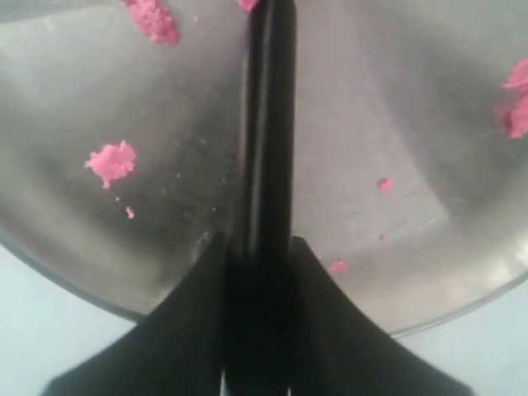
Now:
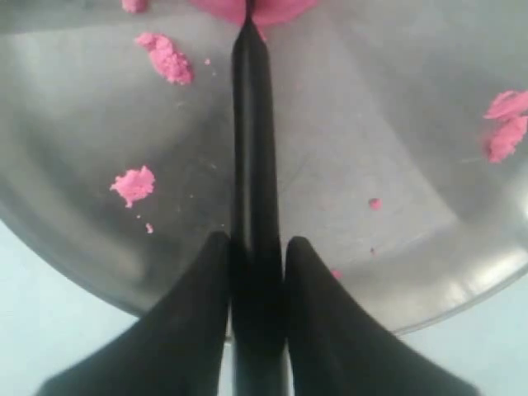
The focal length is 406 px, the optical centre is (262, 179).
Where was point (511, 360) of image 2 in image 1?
out of view
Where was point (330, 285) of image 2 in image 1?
on the gripper
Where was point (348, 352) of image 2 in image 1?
on the gripper
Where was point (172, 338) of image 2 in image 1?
on the gripper
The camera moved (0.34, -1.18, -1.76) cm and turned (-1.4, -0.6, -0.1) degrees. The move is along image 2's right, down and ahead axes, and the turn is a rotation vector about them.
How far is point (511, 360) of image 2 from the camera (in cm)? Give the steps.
In image 1: out of view, so can't triangulate
Depth ≈ 19.0 cm
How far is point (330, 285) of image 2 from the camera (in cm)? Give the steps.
In image 1: it moves with the camera, so can't triangulate
Depth ≈ 9.9 cm
